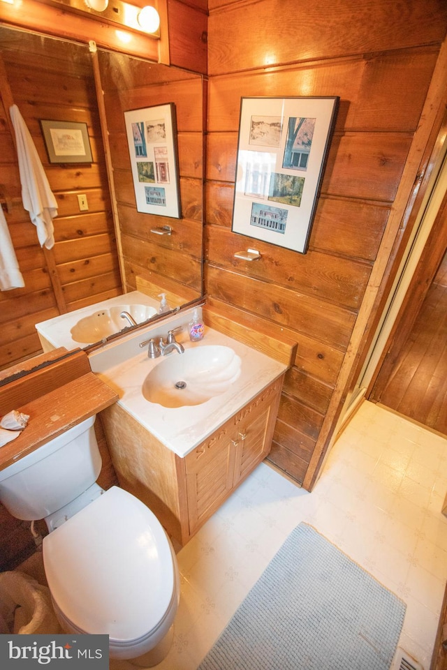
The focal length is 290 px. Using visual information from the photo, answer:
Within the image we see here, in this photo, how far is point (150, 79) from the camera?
1097 mm

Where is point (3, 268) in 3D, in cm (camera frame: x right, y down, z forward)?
(-68, -21, 90)

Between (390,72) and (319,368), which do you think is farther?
(319,368)

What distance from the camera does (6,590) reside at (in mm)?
1001

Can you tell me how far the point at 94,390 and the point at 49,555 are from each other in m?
0.54

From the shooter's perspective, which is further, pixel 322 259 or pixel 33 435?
pixel 322 259

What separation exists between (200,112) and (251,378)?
111 centimetres

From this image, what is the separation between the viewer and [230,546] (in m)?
1.42

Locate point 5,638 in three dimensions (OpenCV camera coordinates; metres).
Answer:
(-0.59, 0.82, 0.78)

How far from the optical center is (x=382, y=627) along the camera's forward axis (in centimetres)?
119

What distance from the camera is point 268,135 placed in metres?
1.03

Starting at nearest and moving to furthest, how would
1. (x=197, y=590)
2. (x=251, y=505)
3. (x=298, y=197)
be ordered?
(x=298, y=197), (x=197, y=590), (x=251, y=505)

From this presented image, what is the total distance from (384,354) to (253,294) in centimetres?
130

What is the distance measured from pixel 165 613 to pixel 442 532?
150 centimetres

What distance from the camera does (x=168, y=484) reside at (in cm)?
110

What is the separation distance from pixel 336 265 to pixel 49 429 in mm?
1121

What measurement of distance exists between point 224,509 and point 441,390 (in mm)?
1951

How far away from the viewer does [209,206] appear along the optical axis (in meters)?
1.34

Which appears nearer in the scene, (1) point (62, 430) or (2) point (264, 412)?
(1) point (62, 430)

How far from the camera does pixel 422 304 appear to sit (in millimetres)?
2443

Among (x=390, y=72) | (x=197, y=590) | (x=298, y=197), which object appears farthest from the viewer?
(x=197, y=590)

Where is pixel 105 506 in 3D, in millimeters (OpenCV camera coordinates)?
(-435, 631, 1064)

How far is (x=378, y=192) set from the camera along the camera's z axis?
90 centimetres
